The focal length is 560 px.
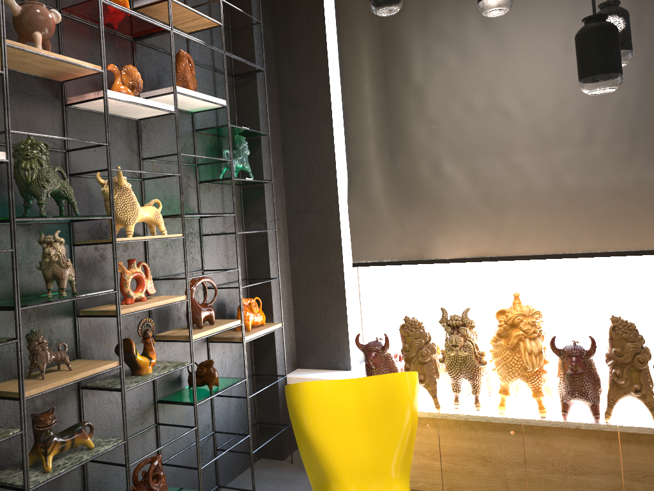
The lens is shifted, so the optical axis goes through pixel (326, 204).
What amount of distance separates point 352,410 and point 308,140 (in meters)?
2.12

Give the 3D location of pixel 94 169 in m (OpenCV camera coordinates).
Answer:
(-1.17, -0.18, 2.85)

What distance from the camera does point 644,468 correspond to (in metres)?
2.76

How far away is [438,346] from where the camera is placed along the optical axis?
140 inches

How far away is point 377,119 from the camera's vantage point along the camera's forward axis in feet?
13.1

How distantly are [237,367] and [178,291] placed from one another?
811 millimetres

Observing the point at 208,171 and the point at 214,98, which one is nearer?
the point at 214,98

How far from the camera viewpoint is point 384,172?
397 cm

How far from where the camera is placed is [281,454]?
3.94 metres

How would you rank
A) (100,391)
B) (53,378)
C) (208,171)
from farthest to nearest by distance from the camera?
(208,171)
(100,391)
(53,378)

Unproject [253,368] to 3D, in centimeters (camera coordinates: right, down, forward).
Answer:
(-52, 116, 401)

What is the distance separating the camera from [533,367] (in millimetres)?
2890

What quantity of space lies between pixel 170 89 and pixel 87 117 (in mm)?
475

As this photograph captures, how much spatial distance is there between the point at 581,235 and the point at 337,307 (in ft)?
5.60

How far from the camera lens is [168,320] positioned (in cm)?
326

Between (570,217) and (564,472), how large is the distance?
4.71 ft

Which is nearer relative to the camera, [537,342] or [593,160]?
[537,342]

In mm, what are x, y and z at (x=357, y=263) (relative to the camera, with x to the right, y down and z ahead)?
(221, 422, 4034)

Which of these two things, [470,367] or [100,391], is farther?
[470,367]

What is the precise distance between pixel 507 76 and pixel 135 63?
7.47 feet

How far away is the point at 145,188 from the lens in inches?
125

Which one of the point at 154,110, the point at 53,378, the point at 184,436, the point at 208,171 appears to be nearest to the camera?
the point at 53,378

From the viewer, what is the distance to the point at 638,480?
2.77m
